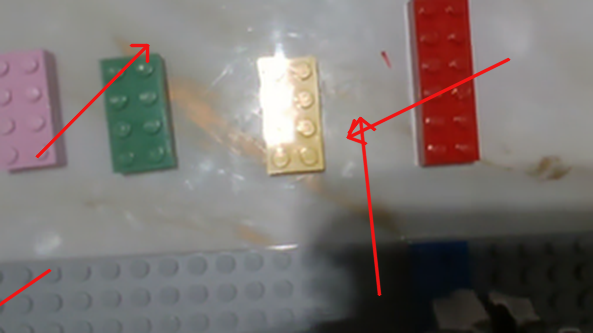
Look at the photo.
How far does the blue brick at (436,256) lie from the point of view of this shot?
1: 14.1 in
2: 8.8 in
2
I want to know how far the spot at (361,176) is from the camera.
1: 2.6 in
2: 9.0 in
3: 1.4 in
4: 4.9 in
2
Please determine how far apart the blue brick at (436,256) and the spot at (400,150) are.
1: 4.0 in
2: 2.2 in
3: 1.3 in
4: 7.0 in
3
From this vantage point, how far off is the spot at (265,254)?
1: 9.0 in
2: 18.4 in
1
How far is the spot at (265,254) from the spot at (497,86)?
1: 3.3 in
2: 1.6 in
1
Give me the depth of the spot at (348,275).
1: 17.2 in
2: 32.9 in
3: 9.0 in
3
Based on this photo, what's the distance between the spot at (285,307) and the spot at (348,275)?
0.8 in
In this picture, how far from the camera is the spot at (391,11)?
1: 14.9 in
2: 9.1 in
2
